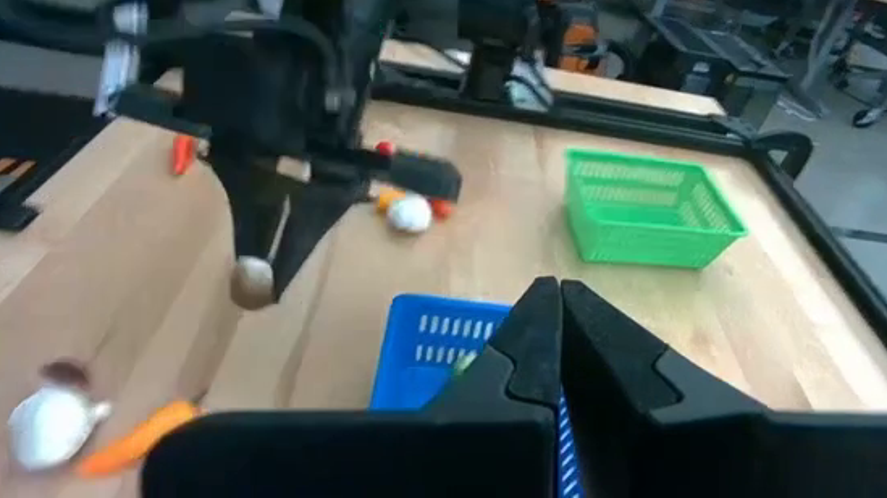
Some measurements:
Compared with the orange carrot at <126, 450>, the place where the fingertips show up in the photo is higher.
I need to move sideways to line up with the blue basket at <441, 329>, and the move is 5.5 cm to the left.
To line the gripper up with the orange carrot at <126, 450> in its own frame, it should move 20.9 cm to the left and 15.5 cm down.
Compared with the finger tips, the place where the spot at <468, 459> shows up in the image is lower.
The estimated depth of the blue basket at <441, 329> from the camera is 33.8 cm.
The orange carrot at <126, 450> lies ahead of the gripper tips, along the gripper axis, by 11.3 cm.
